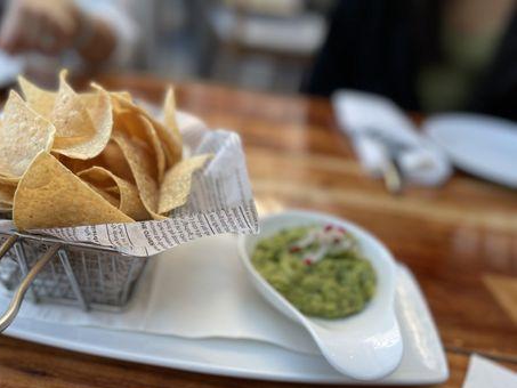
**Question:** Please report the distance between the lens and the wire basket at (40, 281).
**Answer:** 43.8 cm.

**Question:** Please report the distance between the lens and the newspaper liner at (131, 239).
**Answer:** 40.0 cm.

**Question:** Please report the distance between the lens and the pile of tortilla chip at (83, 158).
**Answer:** 41.2 cm.

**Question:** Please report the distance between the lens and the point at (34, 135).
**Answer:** 42.5 cm.

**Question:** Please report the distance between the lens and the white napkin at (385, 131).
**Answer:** 79.4 cm.

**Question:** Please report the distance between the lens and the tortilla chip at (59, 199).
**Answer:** 39.6 cm.

